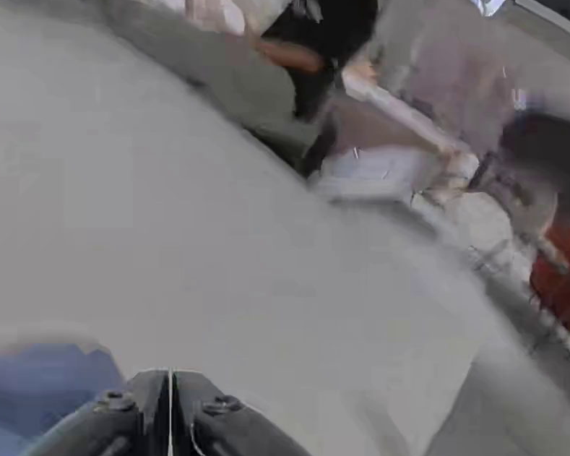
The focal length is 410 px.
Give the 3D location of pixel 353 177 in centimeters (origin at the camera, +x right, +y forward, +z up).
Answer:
(33.7, 198.1, 23.9)

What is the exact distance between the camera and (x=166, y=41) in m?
1.071

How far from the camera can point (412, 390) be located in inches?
15.03

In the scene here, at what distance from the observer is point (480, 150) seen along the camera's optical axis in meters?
6.451

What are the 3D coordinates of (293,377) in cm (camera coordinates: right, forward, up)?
(1.0, 31.0, -11.6)

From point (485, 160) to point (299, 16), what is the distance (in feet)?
20.197

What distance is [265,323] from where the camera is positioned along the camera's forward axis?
34.0 centimetres

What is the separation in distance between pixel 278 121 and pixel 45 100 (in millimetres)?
923

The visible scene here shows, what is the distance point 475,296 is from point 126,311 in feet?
9.044

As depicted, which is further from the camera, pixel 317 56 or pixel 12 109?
pixel 317 56

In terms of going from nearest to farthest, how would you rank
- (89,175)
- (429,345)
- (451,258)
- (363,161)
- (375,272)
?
(89,175) → (429,345) → (375,272) → (363,161) → (451,258)

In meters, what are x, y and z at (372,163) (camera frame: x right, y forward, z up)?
(0.447, 2.045, 0.314)

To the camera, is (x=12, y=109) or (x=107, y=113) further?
(x=107, y=113)

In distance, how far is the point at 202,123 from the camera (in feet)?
2.195

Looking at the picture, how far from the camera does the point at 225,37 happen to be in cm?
116.3

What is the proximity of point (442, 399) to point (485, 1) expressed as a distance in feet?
13.169

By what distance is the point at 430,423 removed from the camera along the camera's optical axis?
357 mm

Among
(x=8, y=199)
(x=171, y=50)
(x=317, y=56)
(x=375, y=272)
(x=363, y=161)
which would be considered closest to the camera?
(x=8, y=199)

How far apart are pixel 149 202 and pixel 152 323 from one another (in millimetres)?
152

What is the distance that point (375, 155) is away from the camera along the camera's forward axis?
2.004 metres

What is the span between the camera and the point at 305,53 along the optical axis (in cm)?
124.2

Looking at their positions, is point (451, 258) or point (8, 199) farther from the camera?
point (451, 258)

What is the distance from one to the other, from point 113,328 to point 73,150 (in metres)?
0.230
